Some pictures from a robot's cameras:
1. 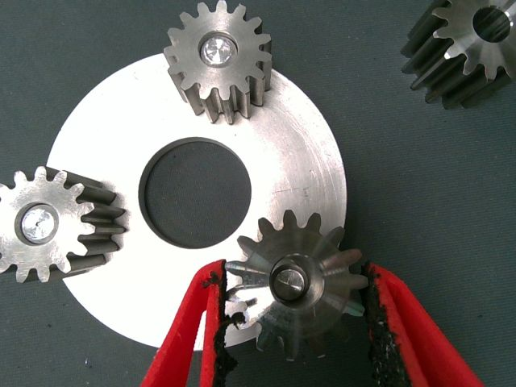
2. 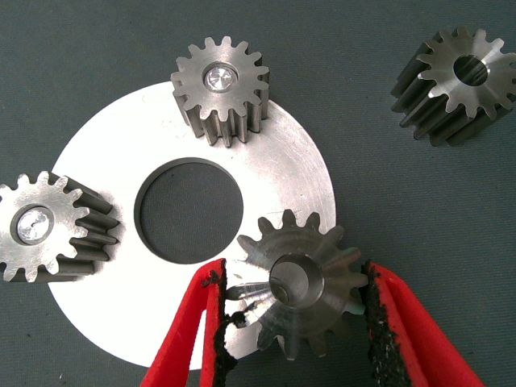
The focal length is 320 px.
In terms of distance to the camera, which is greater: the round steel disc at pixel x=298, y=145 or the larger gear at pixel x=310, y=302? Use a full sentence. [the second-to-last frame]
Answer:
Measured from the camera, the farther of the round steel disc at pixel x=298, y=145 and the larger gear at pixel x=310, y=302 is the round steel disc.
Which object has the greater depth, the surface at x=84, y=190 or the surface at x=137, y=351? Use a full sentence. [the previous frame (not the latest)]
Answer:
Of the surface at x=84, y=190 and the surface at x=137, y=351, the one with the larger depth is the surface at x=137, y=351.
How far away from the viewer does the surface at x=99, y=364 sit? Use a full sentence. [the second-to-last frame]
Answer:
The range from the camera to the surface at x=99, y=364 is 0.140 meters.
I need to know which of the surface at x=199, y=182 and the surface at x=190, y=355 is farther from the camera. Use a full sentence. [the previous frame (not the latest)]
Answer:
Between the surface at x=199, y=182 and the surface at x=190, y=355, the more distant from the lens is the surface at x=199, y=182.
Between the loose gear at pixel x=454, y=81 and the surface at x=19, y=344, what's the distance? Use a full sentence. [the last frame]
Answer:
The loose gear at pixel x=454, y=81 and the surface at x=19, y=344 sit about 0.231 meters from each other.
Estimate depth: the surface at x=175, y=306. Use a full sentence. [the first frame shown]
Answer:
The surface at x=175, y=306 sits 0.137 meters from the camera.
